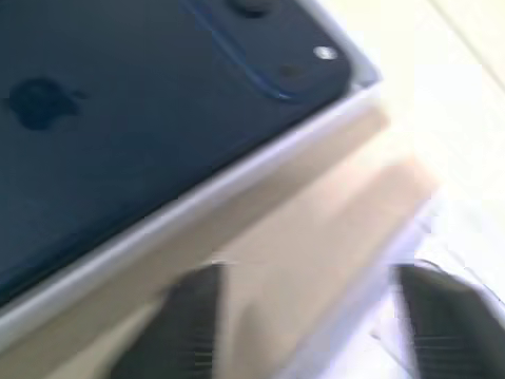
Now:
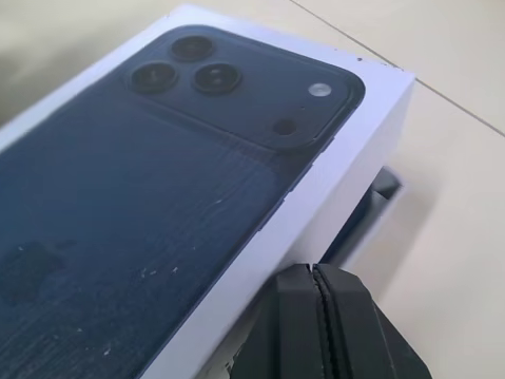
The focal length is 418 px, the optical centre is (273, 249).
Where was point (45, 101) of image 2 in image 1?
out of view
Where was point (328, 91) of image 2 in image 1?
moved
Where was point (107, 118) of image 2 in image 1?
out of view
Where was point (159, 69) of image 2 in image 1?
out of view
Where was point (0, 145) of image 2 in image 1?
out of view
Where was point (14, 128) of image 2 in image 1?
out of view
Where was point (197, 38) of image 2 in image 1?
out of view
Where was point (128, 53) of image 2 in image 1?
out of view
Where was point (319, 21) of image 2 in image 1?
out of view
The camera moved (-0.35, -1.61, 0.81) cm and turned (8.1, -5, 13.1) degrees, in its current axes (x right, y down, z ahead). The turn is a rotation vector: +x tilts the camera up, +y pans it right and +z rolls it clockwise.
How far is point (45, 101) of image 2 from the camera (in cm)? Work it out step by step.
Same point in image 1: out of view, so can't triangulate
Estimated depth ≈ 12.3 cm
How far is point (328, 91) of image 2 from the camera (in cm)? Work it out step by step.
Same point in image 1: it moved, so can't triangulate
Estimated depth ≈ 12.2 cm
